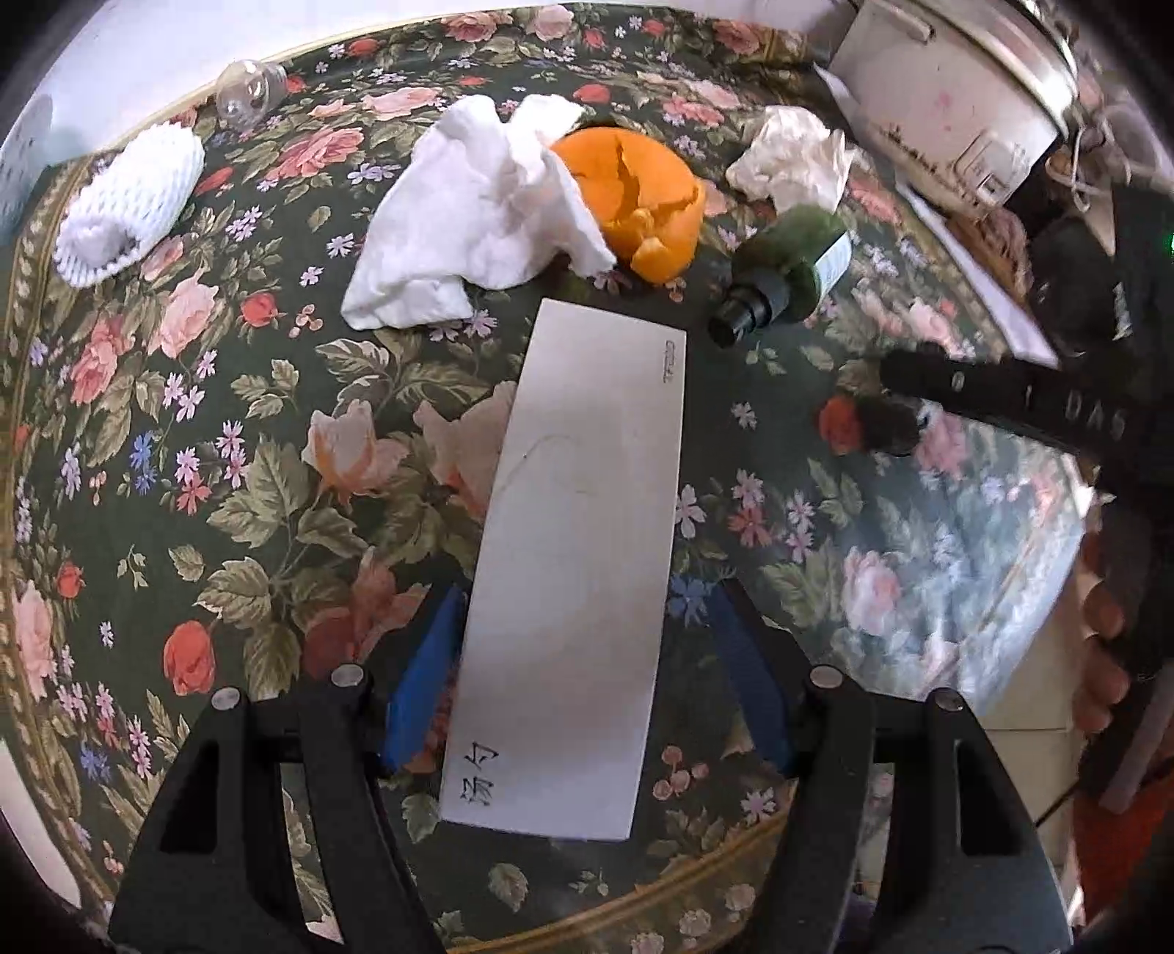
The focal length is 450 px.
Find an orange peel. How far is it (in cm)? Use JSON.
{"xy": [646, 200], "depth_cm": 12.9}
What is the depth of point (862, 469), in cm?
15.7
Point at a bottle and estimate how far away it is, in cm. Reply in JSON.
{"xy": [784, 269], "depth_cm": 14.3}
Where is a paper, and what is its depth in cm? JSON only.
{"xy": [556, 680], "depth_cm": 9.8}
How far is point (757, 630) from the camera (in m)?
0.089
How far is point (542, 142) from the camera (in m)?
0.131
